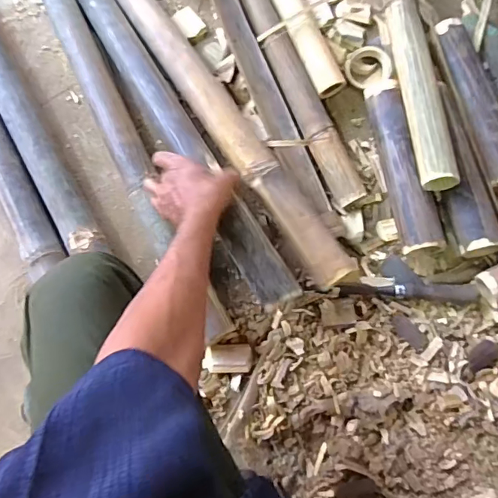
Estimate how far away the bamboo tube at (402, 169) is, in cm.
68.8
